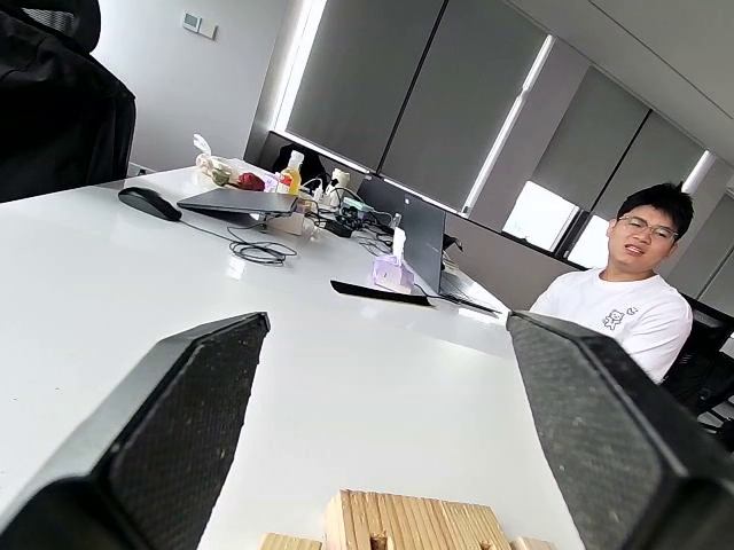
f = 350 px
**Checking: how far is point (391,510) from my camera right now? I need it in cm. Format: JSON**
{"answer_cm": 22.9}

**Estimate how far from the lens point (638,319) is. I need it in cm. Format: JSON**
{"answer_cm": 101.7}

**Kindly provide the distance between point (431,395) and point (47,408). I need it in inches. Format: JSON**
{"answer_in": 14.7}

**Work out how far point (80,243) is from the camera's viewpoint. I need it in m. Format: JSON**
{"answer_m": 0.441}

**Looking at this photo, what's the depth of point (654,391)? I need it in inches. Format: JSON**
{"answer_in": 2.2}

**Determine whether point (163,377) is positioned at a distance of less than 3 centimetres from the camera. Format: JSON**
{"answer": false}

